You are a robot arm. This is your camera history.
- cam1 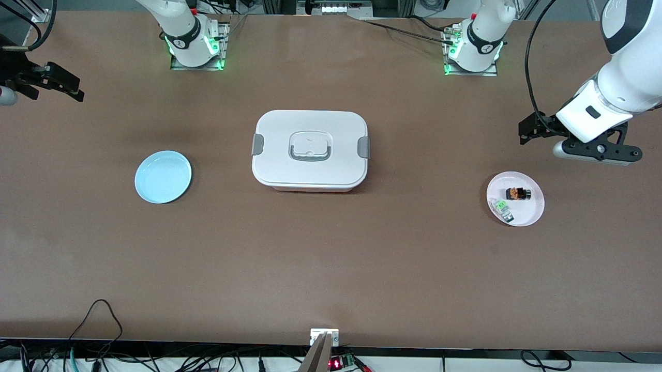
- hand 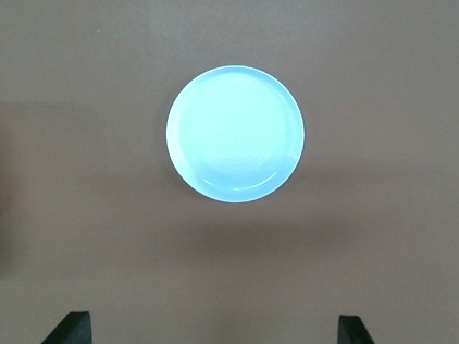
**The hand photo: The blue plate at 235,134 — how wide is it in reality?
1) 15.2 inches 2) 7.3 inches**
2

